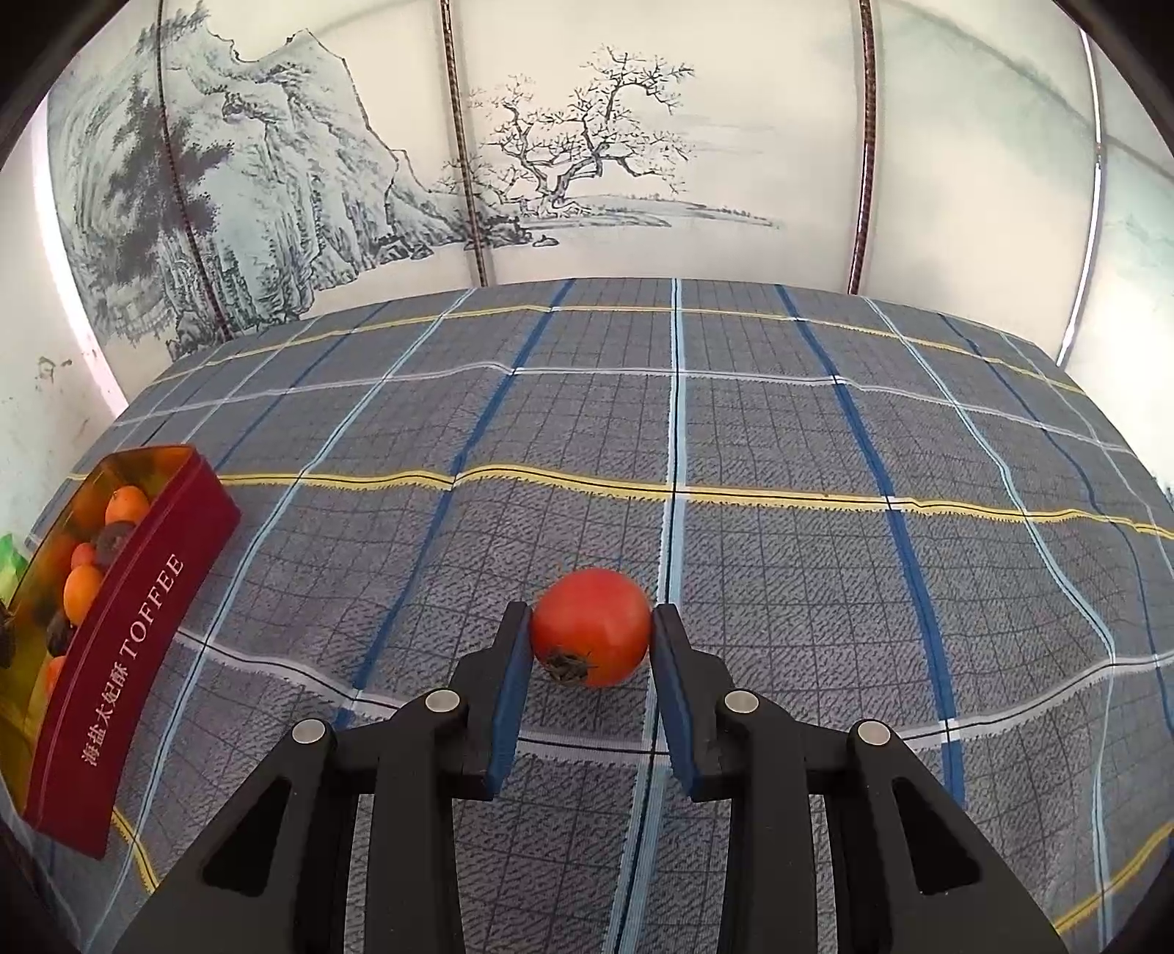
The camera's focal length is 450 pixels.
If a photographer sorted just the checked worktop at (734, 441) and the red fruit at (591, 626) into near and far layers, would the red fruit at (591, 626) go in the background or the foreground? -> the foreground
If you rotated this photo by 180 degrees, would the checked worktop at (734, 441) be the lower of the two, compared with the red fruit at (591, 626)? -> yes
